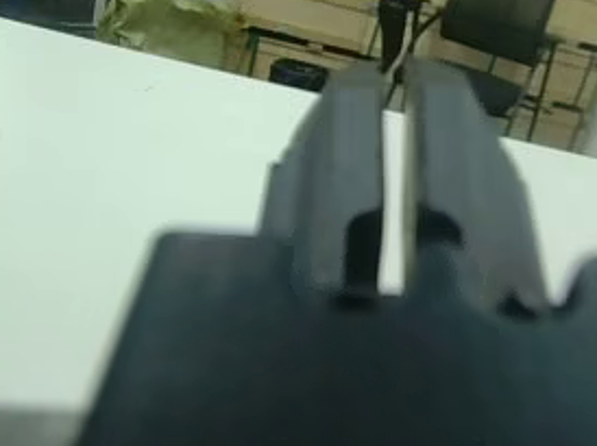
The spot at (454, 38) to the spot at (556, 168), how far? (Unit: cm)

Approx. 198.6 cm

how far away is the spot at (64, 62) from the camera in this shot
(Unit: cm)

Approx. 58.4 cm

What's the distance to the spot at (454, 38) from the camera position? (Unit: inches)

Approx. 95.4 in

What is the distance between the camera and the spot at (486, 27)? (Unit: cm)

Approx. 237.3 cm

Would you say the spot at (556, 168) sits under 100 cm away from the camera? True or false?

True

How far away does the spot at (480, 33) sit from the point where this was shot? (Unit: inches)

Approx. 94.2 in

